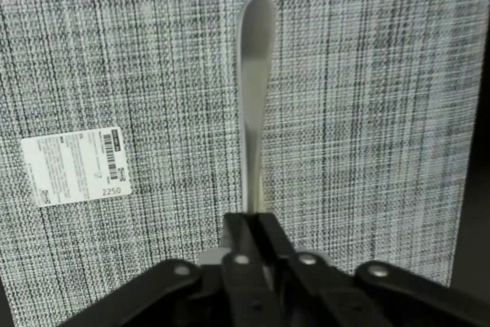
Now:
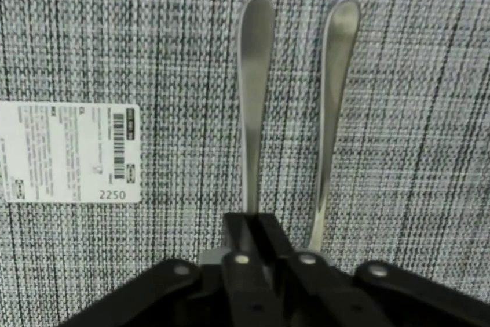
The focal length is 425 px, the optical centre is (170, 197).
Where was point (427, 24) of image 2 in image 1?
[309, 41]
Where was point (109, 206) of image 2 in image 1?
[110, 199]
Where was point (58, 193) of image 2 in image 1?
[73, 195]
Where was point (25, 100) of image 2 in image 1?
[41, 135]
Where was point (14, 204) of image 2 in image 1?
[43, 208]
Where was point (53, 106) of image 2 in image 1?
[61, 136]
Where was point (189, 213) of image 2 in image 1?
[168, 196]
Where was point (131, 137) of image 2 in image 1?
[118, 149]
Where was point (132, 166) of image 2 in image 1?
[122, 169]
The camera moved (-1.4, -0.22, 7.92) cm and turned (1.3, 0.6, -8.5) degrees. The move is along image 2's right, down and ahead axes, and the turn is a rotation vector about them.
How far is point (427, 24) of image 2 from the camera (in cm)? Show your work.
Same point in image 1: (309, 41)
Lens distortion: small
Without the rotation = (309, 41) rotated by (-1.3, -0.6, 8.5) degrees = (324, 74)
Disparity in x = 324 - 427 = -103 px
Pixels from centre = 324 - 170 = 154 px
Depth = (focal length × move right - pixels from centre × move ahead) / disparity = (425 × (-1.4) - 154 × 7.92) / (-103) = (-595 - 1219.68) / (-103) = -1814.68 / (-103) = 17.6 cm
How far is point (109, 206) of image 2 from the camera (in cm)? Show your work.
Same point in image 1: (110, 199)
Lens distortion: small
Without the rotation = (110, 199) rotated by (-1.3, -0.6, 8.5) degrees = (105, 199)
Disparity in y = 199 - 206 = -7 px, too small to triangulate
Depth by eye ≈ 19.6 cm
